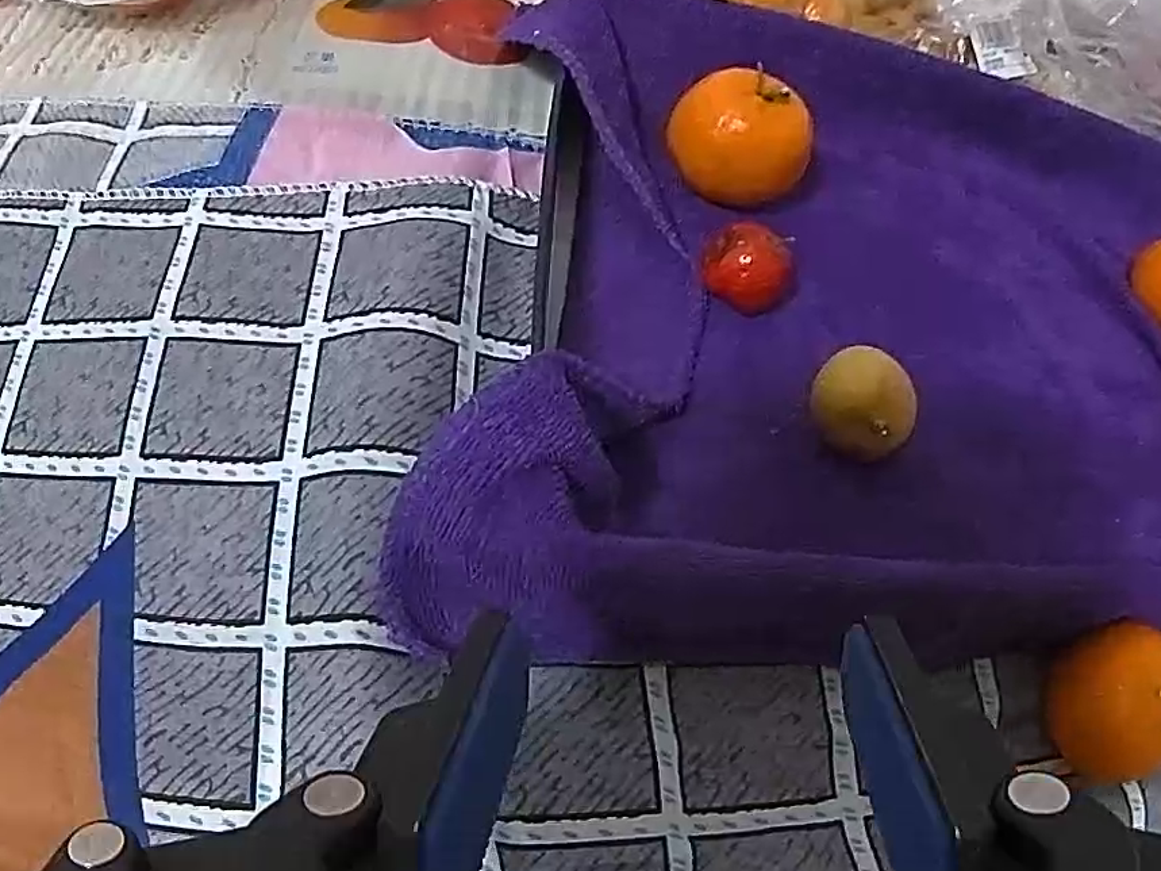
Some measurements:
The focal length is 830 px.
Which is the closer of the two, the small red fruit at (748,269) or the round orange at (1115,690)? The round orange.
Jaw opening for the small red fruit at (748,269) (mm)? 25 mm.
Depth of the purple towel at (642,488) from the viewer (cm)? 19.1 cm.
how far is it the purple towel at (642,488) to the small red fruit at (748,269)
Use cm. 6.6 cm.
